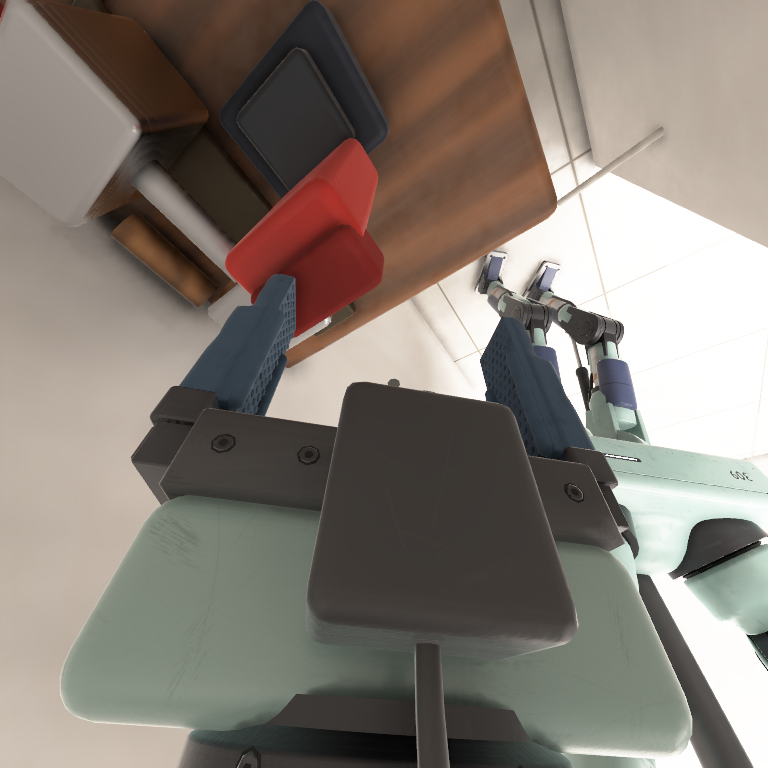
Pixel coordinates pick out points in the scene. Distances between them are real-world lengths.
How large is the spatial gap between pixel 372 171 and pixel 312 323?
0.128 m

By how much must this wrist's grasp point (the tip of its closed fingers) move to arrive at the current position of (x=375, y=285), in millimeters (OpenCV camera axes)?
(-10, -19, 3)

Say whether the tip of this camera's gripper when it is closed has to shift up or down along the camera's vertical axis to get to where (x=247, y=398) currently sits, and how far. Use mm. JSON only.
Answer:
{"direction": "down", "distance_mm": 35}

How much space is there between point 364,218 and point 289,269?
0.152 ft

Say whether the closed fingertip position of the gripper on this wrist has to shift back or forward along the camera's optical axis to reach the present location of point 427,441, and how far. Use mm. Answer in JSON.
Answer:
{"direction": "back", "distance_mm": 106}

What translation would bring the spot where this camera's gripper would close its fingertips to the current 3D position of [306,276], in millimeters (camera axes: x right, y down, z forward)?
(-43, -22, -1)

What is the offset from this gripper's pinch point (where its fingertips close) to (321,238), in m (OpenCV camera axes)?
(-0.034, -0.037, -0.008)

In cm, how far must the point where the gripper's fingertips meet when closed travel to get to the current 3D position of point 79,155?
24.0

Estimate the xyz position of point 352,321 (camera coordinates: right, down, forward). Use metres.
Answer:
(-0.042, -0.083, 0.426)

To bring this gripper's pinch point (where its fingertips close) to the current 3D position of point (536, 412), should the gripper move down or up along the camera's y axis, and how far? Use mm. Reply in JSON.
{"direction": "down", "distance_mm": 39}

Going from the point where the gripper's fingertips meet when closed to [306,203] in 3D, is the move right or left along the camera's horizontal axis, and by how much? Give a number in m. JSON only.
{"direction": "left", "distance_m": 0.039}

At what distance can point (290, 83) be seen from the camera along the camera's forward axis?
0.212 meters

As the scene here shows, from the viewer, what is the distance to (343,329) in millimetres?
436

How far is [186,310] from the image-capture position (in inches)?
15.03

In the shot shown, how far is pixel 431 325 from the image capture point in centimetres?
133.9

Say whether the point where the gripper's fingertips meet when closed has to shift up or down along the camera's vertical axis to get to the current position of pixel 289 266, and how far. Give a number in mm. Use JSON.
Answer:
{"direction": "up", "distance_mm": 27}

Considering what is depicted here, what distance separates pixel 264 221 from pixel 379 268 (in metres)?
0.058

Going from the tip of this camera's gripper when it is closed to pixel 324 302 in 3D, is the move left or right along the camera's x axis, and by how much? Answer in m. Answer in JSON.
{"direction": "left", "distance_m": 0.036}

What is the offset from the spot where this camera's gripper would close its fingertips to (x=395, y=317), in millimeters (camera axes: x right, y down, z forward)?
(31, -181, 866)

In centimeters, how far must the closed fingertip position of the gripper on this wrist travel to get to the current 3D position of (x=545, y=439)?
8.5
